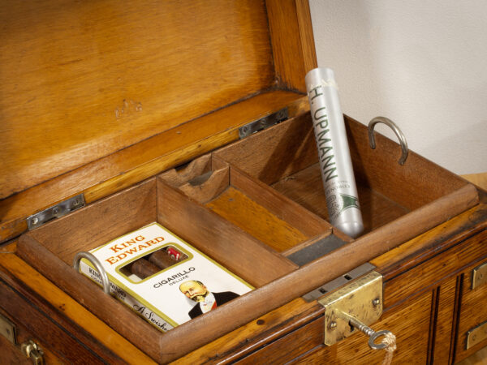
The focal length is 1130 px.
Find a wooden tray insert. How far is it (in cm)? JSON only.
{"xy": [371, 172], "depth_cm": 88.7}
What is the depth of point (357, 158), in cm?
89.6
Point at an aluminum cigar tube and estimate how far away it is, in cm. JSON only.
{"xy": [333, 152], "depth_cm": 84.9}
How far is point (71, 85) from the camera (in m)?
0.83
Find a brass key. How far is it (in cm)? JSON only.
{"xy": [368, 332], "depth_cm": 71.2}
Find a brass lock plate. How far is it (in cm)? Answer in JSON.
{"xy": [352, 306], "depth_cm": 72.0}
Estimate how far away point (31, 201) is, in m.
0.81
